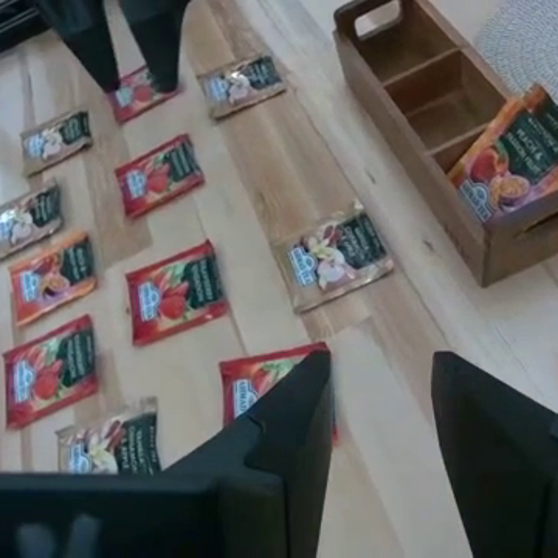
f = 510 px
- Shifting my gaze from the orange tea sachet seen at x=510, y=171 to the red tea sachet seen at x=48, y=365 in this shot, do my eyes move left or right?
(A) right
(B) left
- (B) left
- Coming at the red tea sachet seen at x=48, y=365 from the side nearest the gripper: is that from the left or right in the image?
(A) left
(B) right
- (B) right
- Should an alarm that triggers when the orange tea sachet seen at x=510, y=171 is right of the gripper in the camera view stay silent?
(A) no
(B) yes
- (A) no
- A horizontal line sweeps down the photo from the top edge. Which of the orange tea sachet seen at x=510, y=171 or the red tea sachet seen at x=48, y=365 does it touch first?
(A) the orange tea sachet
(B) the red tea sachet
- (A) the orange tea sachet
